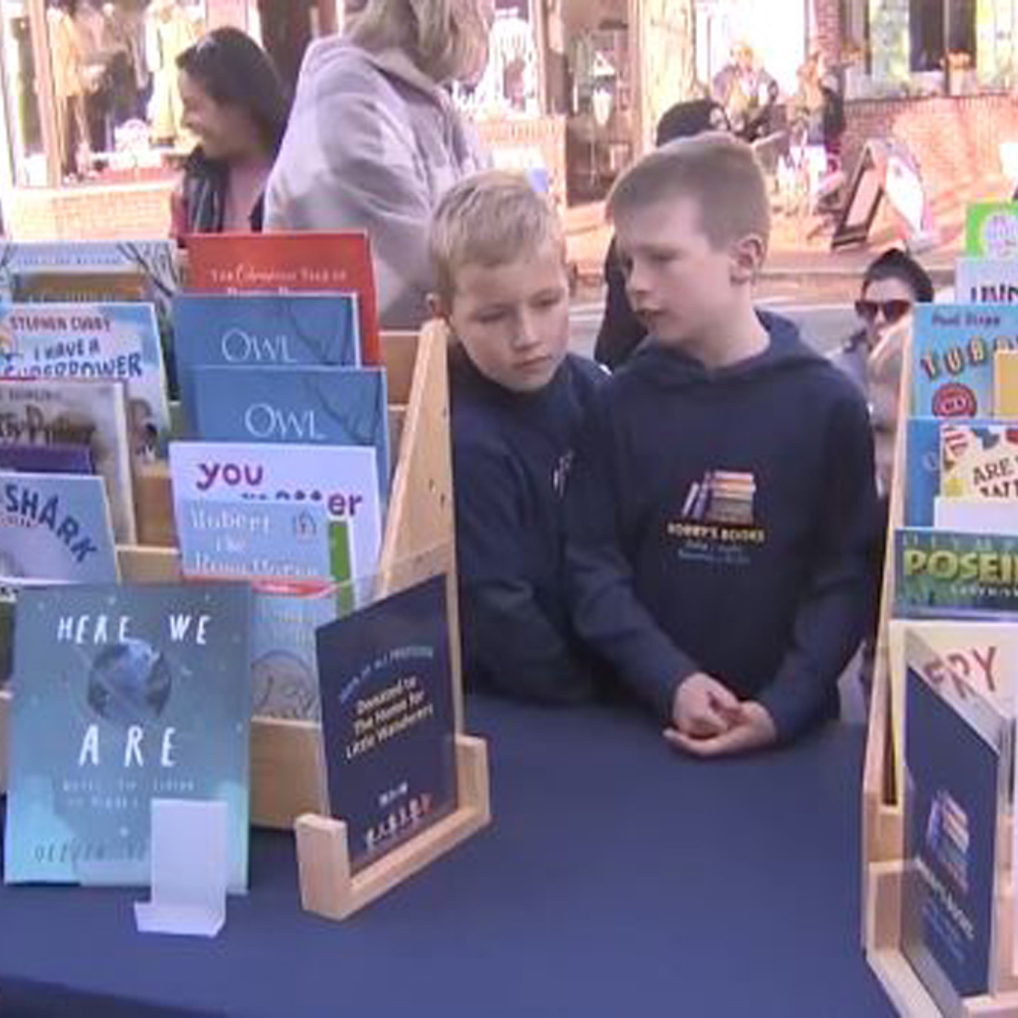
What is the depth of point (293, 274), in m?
1.80
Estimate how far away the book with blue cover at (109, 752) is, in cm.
154.7
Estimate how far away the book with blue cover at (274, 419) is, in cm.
166.6
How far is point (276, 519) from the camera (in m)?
1.63
